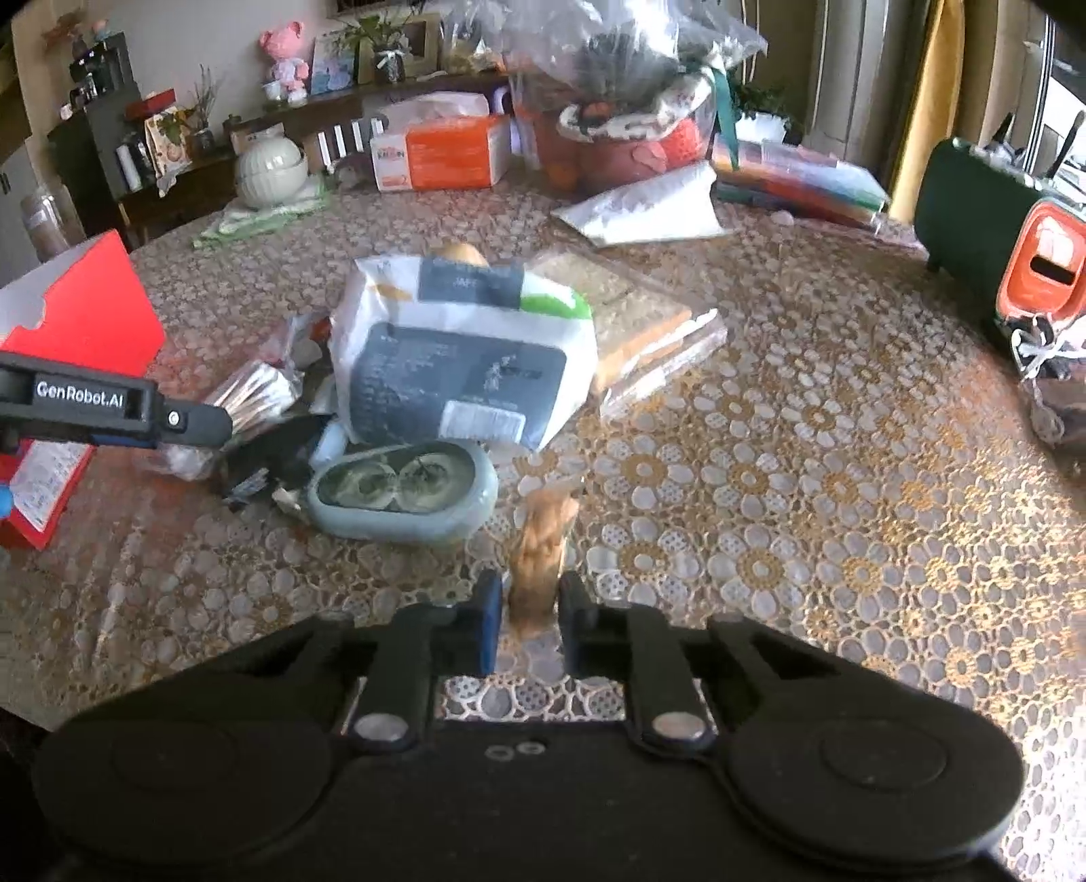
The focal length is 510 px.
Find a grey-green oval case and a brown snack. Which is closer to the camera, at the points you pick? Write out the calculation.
Grey-green oval case: at (435, 491), depth ≈ 19.8 cm
Brown snack: at (552, 507), depth ≈ 15.8 cm
Comparison: 15.8 < 19.8
Answer: brown snack
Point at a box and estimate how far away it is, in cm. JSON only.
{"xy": [465, 151], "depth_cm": 42.4}
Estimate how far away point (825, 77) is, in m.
1.011
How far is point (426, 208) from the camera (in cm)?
43.0
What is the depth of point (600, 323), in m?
0.252
